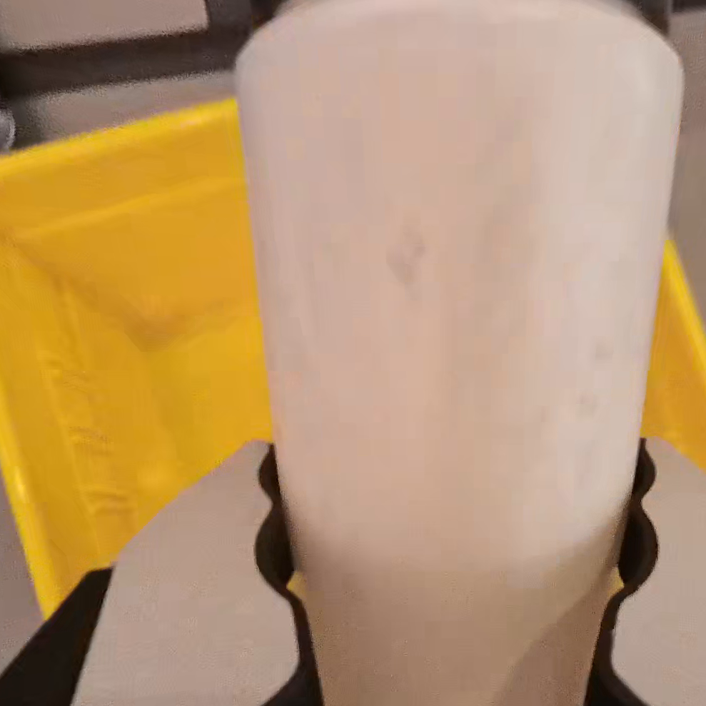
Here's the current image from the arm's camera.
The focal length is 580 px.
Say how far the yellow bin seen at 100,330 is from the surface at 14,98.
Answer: 5.7 in
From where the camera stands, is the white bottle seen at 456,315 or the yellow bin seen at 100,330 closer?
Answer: The white bottle
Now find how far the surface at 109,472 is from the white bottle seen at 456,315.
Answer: 7.1 in
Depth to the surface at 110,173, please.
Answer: 8.5 in
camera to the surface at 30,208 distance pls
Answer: 8.6 in
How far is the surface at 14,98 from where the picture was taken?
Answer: 13.4 in
